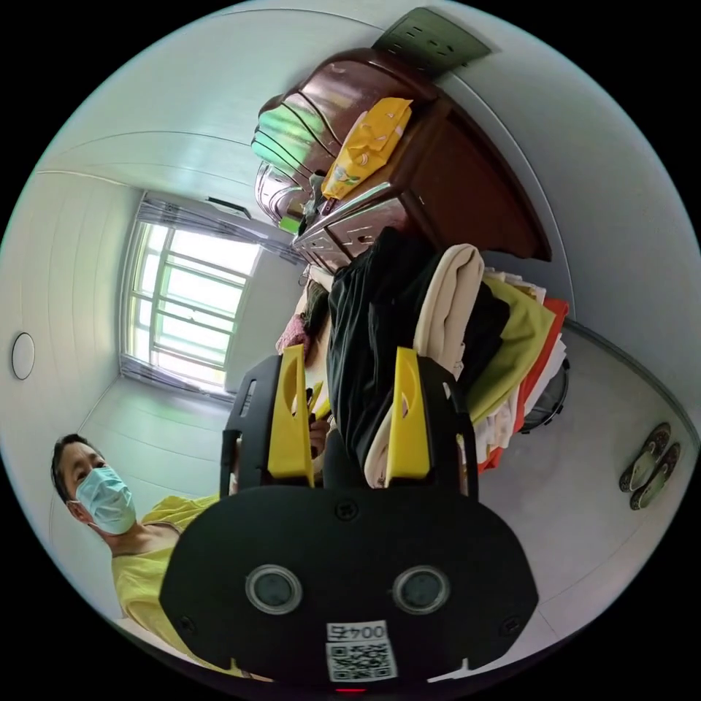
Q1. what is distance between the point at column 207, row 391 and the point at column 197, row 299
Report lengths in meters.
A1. 1.71

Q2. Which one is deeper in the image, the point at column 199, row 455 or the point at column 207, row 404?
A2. point at column 207, row 404

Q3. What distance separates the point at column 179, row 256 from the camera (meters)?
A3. 2.37

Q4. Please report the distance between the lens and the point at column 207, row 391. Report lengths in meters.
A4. 3.30

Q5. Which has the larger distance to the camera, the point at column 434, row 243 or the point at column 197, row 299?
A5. point at column 197, row 299

